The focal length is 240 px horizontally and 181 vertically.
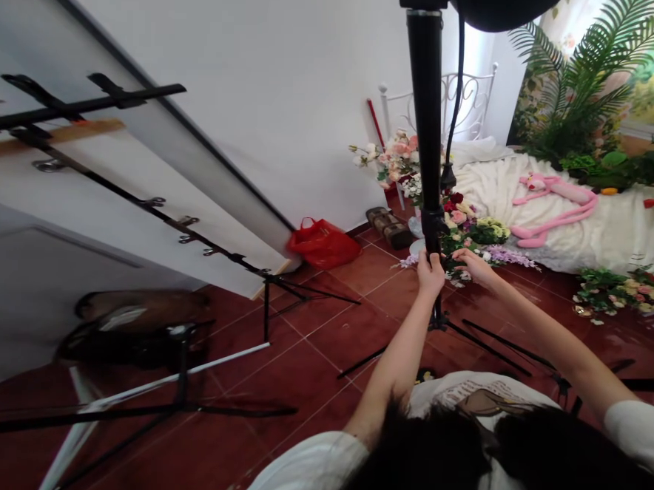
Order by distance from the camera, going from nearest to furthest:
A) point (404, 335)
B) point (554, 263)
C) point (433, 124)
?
point (433, 124), point (404, 335), point (554, 263)

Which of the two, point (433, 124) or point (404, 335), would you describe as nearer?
point (433, 124)

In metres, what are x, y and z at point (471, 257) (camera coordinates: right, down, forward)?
(0.282, 0.034, 0.440)

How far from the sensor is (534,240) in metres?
1.224

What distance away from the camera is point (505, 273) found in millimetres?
1721

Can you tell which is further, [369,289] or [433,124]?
[369,289]

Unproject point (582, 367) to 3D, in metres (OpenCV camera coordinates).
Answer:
(0.308, 0.221, 0.195)

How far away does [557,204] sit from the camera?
133.5 centimetres

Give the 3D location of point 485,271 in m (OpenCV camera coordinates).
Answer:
(0.284, 0.068, 0.393)

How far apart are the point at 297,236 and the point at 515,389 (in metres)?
1.906

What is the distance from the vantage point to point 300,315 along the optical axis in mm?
1937

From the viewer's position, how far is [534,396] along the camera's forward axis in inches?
11.88

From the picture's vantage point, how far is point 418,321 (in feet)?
1.273

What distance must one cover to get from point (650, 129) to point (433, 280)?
264.2cm

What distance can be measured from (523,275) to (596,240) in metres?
0.676

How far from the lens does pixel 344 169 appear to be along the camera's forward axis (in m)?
1.941

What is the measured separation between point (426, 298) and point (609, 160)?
2333mm

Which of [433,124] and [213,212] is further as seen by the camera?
[213,212]

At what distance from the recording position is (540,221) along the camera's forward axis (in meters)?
1.266

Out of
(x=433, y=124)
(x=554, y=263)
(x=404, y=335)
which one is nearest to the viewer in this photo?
(x=433, y=124)

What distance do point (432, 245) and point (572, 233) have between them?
5.131 feet

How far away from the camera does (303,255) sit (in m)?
2.264

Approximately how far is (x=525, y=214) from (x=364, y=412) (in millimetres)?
1828
